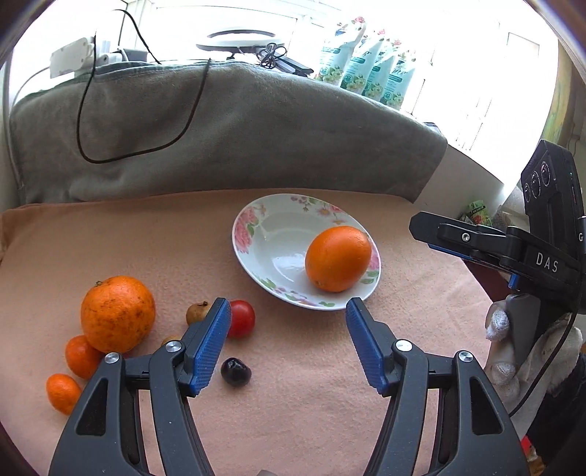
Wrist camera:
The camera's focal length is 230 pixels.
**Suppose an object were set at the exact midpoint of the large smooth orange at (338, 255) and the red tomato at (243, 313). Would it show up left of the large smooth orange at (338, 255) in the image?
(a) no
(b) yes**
b

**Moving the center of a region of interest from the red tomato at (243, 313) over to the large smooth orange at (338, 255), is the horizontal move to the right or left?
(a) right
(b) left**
a

